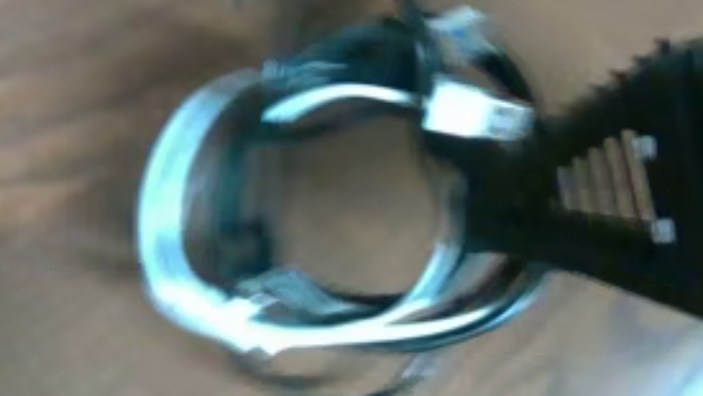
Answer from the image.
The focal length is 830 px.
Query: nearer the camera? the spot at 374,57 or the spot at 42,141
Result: the spot at 374,57
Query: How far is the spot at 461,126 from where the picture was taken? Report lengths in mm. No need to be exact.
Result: 231 mm
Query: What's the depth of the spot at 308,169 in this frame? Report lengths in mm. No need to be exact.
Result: 354 mm
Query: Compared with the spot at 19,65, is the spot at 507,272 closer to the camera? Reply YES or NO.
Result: YES
